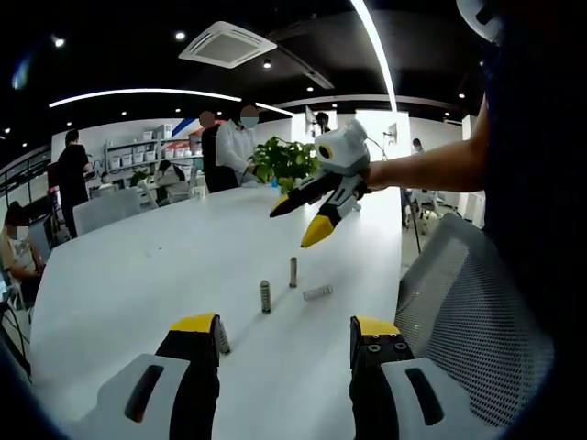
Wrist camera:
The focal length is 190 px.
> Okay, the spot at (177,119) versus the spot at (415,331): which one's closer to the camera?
The spot at (415,331) is nearer.
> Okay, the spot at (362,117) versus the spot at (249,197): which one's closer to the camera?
The spot at (249,197) is nearer.
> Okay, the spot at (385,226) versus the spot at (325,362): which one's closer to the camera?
The spot at (325,362) is nearer.
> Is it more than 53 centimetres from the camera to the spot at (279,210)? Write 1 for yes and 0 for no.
0
